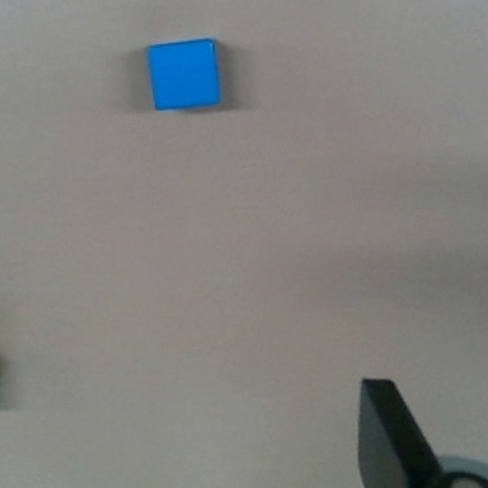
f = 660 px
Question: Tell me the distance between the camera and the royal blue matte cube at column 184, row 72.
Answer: 49.8 cm

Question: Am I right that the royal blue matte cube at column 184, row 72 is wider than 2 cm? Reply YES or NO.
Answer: YES

